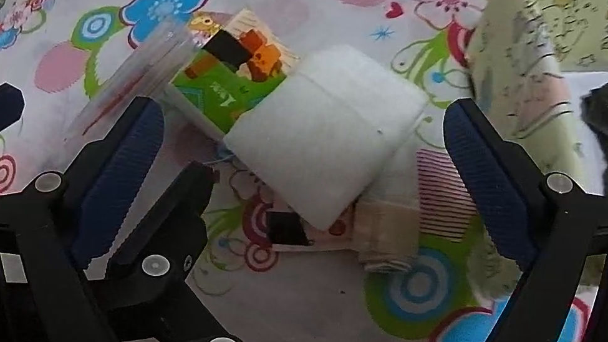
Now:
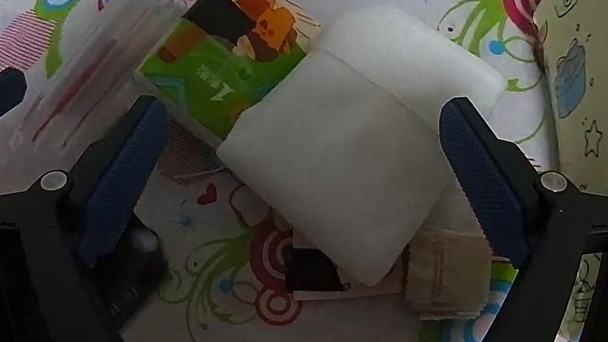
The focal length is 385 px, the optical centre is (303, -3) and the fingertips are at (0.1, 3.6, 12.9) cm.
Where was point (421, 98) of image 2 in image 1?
[364, 106]
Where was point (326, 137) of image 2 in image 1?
[298, 134]
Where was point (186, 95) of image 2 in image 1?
[202, 101]
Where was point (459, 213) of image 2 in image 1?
[394, 189]
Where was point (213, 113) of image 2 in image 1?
[220, 115]
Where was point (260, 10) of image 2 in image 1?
[256, 46]
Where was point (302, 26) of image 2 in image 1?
[286, 58]
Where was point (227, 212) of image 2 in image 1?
[227, 190]
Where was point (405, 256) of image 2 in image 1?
[351, 219]
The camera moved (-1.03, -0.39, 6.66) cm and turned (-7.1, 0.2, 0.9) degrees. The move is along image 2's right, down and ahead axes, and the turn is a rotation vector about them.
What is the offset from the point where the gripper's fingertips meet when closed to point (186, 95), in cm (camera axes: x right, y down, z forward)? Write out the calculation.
Match in image 1: (202, 101)
Lens distortion: small
With the camera's turn undone = (202, 101) rotated by (7.1, -0.2, -0.9) degrees = (204, 53)
Shift in y = 53 - 95 = -42 px
Pixels from centre = 53 - (-3) = 56 px
Depth = (focal length · move down - pixels from centre · move ahead) / shift = (385 · (-0.39) - 56 · 6.66) / (-42) = (-150.15 - 372.96) / (-42) = -523.11 / (-42) = 12.5 cm
Right of the camera ≈ -4.0 cm
Down from the camera ≈ 3.3 cm
From the fingertips = (right, down, depth) - fingertips = (-4.0, 3.3, 12.5) - (0.1, 3.6, 12.9) = (-4.1, -0.3, -0.4) cm
Between the fingers? maybe
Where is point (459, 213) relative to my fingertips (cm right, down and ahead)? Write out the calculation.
Match in image 1: (394, 189)
Lens distortion: too large to triangulate
Depth by eye ≈ 11.4 cm
Right of the camera ≈ 5.6 cm
Down from the camera ≈ 7.7 cm
From the fingertips = (right, down, depth) - fingertips = (5.6, 7.7, 11.4) - (0.1, 3.6, 12.9) = (5.5, 4.1, -1.5) cm
Between the fingers? no
